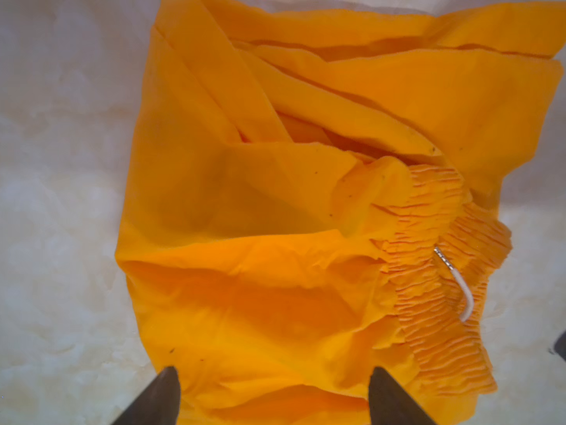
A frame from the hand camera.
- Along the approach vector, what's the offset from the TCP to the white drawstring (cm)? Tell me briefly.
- 8.4cm more.
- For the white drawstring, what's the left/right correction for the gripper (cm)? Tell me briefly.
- Should be 12.4cm right.
